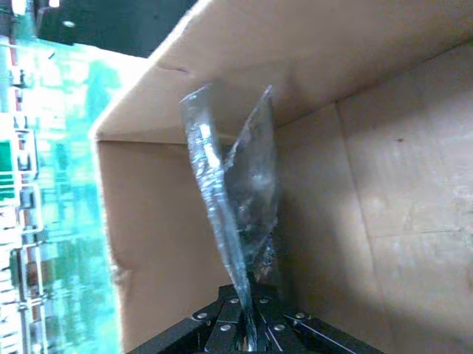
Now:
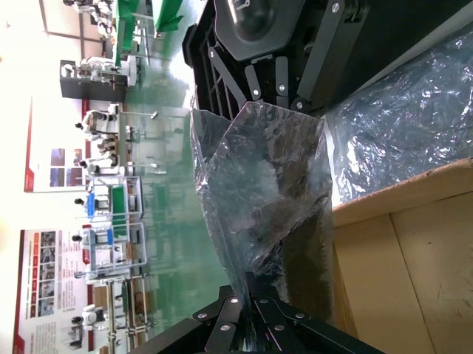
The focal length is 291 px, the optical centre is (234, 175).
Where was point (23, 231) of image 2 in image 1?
out of view
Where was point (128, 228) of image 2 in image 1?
[19, 191]
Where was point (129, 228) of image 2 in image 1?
[20, 190]
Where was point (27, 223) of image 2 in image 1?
out of view
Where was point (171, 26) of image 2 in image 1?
out of view
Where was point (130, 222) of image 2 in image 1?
[21, 183]
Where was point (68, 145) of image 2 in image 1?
out of view
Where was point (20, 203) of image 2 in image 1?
out of view
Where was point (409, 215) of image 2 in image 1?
[365, 100]
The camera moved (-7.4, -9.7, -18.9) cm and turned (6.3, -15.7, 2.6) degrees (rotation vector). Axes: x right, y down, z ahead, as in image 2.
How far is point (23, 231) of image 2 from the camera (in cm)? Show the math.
Same point in image 1: out of view, so can't triangulate
Depth ≈ 617.5 cm
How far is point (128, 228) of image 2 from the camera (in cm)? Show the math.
Same point in image 1: (19, 191)
Lens distortion: small
With the camera's turn undone = (19, 191) rotated by (-6.3, 15.7, -2.6) degrees = (123, 226)
Shift in x = 123 − 128 = -5 px, too small to triangulate
Depth ≈ 607.5 cm
